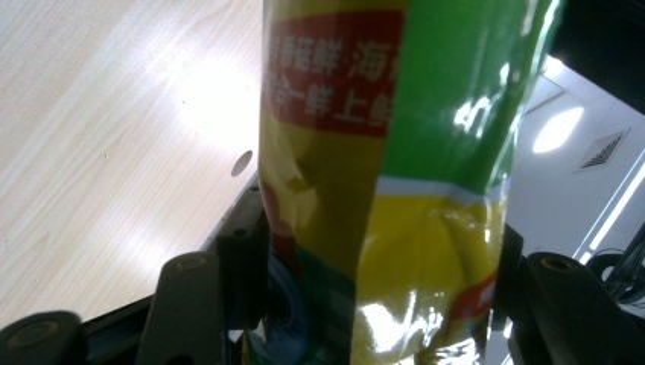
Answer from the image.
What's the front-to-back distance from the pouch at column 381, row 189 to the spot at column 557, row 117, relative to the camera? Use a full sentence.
Behind the pouch at column 381, row 189, at a greater camera distance, sits the spot at column 557, row 117, by 292.0 centimetres.
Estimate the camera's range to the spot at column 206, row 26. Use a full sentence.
In this image, the depth of the spot at column 206, row 26 is roughly 26.0 centimetres.
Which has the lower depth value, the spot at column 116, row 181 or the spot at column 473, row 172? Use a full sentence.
Between the spot at column 473, row 172 and the spot at column 116, row 181, the nearer to the camera turns out to be the spot at column 473, row 172.
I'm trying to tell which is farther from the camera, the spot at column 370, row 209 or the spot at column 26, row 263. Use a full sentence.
For the spot at column 370, row 209 versus the spot at column 26, row 263, the deeper object is the spot at column 26, row 263.
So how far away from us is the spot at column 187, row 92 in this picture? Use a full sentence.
The spot at column 187, row 92 lies at roughly 29.1 centimetres from the camera.
